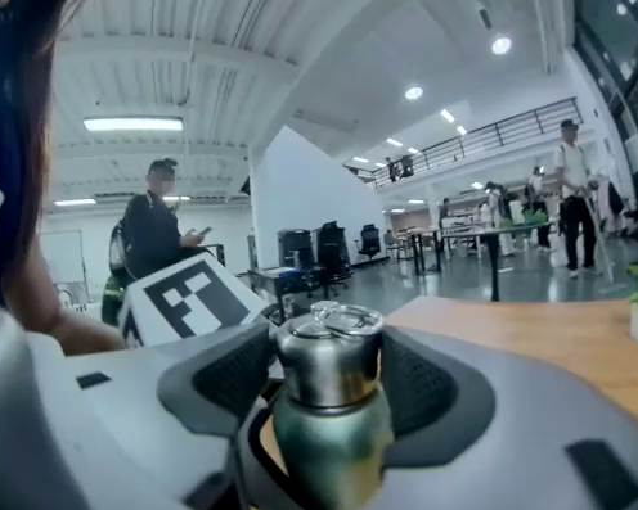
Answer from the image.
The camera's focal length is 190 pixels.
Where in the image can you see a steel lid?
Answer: (327,362)
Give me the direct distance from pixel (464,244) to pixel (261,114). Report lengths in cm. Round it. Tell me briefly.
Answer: Pixel (261,114) lies at a distance from pixel (464,244) of about 467 cm.
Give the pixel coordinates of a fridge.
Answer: I can't find the fridge in this picture.
